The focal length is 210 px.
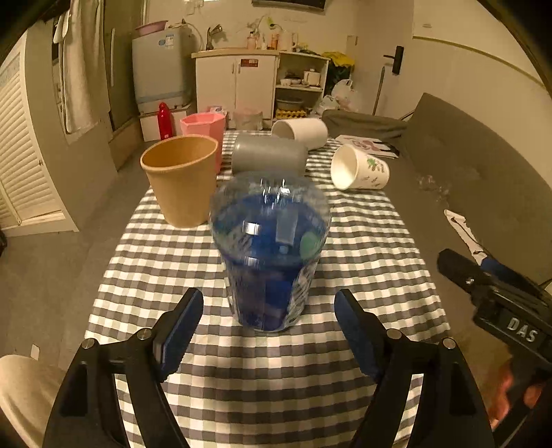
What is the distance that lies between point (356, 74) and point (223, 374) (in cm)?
237.2

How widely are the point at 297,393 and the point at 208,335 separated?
87 millimetres

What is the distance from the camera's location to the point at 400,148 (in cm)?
101.6

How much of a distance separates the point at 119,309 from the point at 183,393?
102mm

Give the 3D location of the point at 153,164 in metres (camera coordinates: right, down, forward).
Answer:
(-0.133, -0.083, 0.211)

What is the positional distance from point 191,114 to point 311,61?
129.4 cm

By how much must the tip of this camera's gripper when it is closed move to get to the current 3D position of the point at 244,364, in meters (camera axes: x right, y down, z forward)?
(-0.018, 0.067, 0.015)

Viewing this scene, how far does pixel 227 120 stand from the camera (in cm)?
174.3

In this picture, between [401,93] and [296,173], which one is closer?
[296,173]

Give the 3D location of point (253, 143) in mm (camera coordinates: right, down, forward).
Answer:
(-20, -128, 273)

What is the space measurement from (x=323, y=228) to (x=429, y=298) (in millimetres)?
195

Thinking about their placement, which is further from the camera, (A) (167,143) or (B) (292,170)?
(B) (292,170)

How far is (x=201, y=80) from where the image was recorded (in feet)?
4.72

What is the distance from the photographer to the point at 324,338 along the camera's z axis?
16.4 centimetres

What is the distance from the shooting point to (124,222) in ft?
3.07

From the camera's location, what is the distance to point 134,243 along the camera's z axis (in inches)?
8.60

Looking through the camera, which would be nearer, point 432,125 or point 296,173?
point 296,173

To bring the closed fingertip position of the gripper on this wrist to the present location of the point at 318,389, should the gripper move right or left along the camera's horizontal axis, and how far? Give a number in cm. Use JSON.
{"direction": "right", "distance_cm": 4.1}

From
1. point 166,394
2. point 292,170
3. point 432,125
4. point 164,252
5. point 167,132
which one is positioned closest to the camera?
point 166,394

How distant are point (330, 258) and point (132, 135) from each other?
198.2cm

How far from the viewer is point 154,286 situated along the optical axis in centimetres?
18.6

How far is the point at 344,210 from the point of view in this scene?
0.28m

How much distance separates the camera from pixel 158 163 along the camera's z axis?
0.22 metres

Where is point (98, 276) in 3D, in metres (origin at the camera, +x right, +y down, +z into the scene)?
(-0.752, 0.181, 0.707)

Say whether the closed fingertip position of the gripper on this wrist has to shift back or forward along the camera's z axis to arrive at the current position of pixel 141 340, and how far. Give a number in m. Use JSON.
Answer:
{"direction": "back", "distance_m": 0.065}

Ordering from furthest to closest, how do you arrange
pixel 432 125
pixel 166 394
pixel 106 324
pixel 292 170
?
pixel 432 125, pixel 292 170, pixel 106 324, pixel 166 394

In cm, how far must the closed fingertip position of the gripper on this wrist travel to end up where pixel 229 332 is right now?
6.6
